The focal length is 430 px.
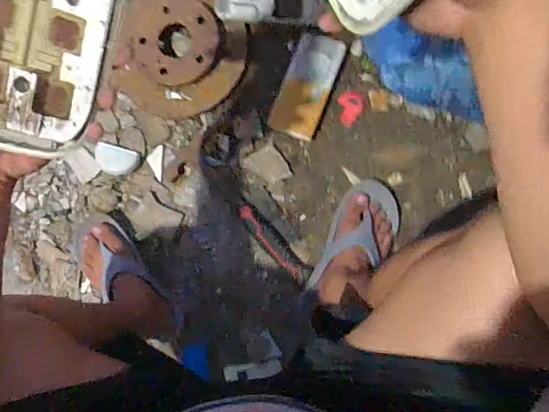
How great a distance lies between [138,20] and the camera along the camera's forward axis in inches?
29.87

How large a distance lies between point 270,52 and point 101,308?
54.1cm

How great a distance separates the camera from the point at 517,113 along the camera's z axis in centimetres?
31.2

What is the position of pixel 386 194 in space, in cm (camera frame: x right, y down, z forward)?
(18.5, -1.8, 81.1)

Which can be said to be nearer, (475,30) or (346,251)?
(475,30)

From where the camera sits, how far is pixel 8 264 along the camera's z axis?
75.7 centimetres

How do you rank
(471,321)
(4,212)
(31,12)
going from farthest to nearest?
(471,321)
(4,212)
(31,12)

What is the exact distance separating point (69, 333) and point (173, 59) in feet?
1.68

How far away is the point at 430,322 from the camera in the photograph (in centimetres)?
40.7

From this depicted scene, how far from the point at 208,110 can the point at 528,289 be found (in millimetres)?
609

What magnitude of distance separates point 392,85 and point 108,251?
20.81 inches

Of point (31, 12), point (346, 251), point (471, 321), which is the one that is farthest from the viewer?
point (346, 251)

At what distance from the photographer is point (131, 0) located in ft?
2.61

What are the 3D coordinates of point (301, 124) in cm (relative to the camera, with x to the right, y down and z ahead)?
(4.0, -14.3, 81.1)

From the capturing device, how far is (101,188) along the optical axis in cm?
77.7

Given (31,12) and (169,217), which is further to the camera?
(169,217)

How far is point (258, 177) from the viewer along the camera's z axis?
81.8 centimetres

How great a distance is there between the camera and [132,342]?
0.50m

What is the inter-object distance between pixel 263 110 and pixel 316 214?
0.21m

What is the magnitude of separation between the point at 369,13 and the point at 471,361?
0.28 m

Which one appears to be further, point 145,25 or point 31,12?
point 145,25

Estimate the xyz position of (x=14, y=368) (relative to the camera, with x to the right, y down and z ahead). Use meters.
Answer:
(-0.259, 0.162, 0.384)

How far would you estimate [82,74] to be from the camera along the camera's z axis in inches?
12.30
